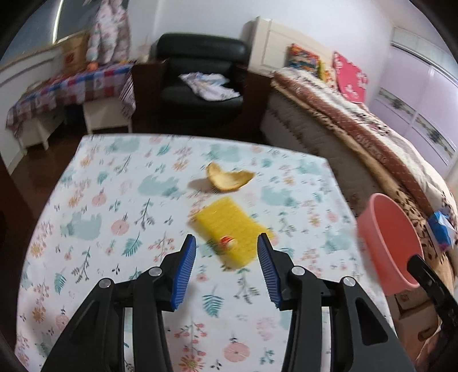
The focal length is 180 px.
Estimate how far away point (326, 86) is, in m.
1.26
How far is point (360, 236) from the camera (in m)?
0.23
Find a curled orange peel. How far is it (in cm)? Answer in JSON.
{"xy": [229, 180], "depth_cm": 25.5}
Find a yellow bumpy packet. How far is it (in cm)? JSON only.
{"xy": [229, 229], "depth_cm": 19.4}
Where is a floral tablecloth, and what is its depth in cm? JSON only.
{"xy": [94, 217], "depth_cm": 17.5}
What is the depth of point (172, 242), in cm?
18.3
